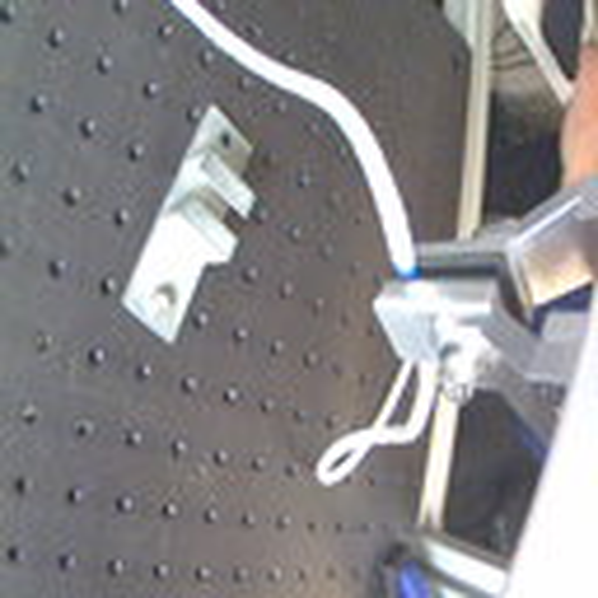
Compare the depth of the fixture at <193, 221> and the surface at <404, 576>; which is closer to the camera? Answer in a sentence. The fixture at <193, 221> is closer to the camera.
which is deeper the surface at <39, 576> or the surface at <287, 530>
Answer in a sentence. I think the surface at <287, 530>.
What distance separates the surface at <263, 119> from the camera? Answer in a sentence. The surface at <263, 119> sits about 0.270 m away.
Estimate the camera's range to the surface at <291, 338>. Answer in a sentence. It's about 0.286 m away.
What's the camera's distance to the surface at <77, 348>? Tell me briefly. Around 0.209 m.
Judge whether the surface at <44, 212> lies more than 0.5 m away from the camera. No
